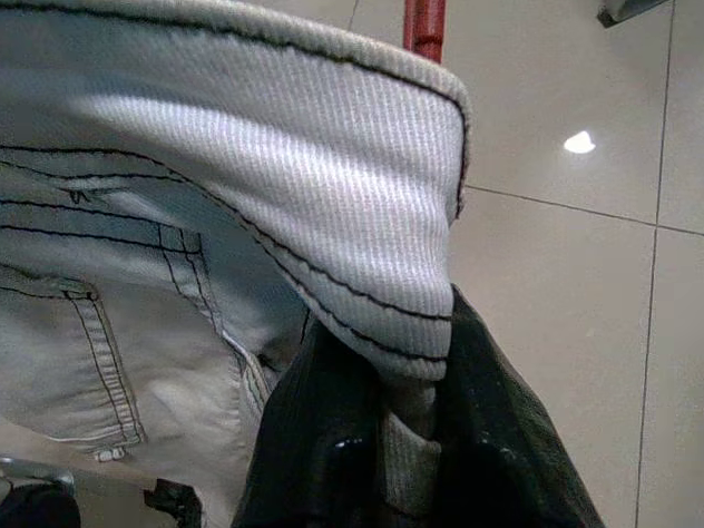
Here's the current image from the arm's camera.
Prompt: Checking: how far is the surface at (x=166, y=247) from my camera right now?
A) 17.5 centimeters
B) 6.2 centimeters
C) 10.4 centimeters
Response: C)

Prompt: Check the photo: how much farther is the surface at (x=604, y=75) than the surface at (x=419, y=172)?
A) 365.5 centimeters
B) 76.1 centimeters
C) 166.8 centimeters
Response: B)

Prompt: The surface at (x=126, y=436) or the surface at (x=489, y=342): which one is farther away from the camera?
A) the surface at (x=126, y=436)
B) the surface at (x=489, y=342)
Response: A)

